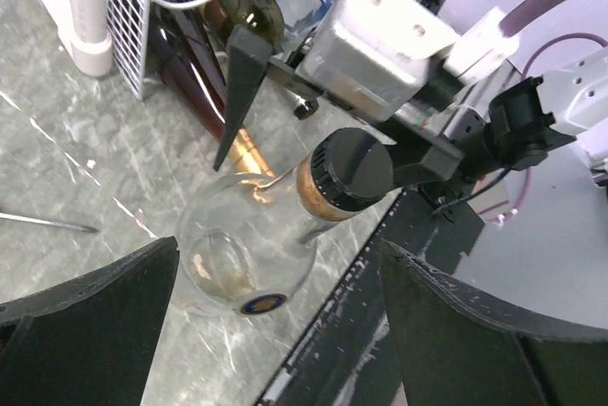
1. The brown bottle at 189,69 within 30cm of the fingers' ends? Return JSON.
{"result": true}
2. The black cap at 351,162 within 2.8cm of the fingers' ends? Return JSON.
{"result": false}
